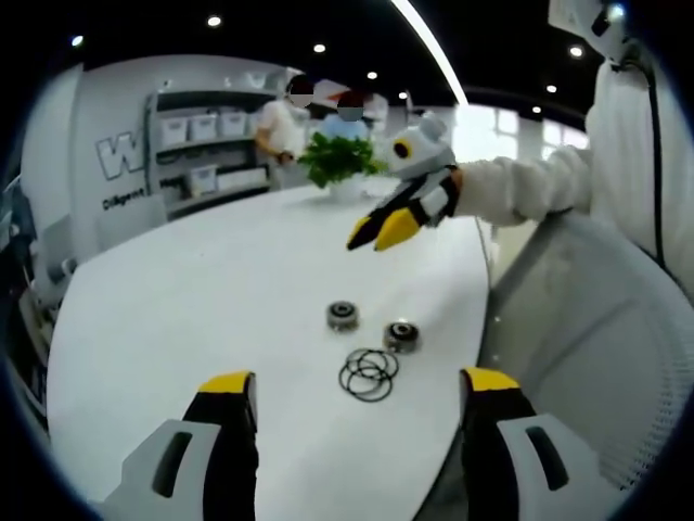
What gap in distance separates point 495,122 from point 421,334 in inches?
216.76

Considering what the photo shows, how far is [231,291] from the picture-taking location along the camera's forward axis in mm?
345

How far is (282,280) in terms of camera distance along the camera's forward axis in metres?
0.379

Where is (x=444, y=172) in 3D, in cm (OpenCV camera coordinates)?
(10.8, -11.3, 24.2)

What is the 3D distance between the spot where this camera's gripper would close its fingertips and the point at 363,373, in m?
0.112

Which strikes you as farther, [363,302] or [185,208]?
[185,208]

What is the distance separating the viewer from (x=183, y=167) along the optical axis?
6.125 feet

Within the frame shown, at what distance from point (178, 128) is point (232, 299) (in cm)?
206.0

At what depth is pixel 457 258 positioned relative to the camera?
1.537 feet

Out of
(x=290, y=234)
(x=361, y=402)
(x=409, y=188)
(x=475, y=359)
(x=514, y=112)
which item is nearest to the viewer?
(x=361, y=402)

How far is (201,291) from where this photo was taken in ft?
1.112

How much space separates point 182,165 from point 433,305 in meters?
2.773

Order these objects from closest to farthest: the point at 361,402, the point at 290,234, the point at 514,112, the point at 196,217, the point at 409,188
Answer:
the point at 361,402
the point at 409,188
the point at 290,234
the point at 196,217
the point at 514,112

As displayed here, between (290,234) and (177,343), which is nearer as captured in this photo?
(177,343)

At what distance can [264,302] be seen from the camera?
32.2 centimetres

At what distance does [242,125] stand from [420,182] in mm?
2332

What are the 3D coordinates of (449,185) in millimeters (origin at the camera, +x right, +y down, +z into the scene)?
(112, -95, 239)

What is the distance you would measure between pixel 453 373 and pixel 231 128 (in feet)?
8.064

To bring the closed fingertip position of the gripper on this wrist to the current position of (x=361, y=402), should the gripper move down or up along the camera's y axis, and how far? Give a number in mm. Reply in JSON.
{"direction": "down", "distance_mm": 67}

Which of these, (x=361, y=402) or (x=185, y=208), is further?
(x=185, y=208)

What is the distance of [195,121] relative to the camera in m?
1.385

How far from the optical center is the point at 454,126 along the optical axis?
4.095m

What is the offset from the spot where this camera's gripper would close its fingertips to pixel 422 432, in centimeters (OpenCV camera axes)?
(5.6, 8.5, 4.0)

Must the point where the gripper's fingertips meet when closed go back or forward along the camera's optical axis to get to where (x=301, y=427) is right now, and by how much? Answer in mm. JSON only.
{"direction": "forward", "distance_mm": 45}

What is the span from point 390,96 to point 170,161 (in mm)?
4846

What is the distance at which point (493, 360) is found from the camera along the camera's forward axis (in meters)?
0.238

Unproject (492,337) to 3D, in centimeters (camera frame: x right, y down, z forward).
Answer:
(20.5, 10.2, 28.2)
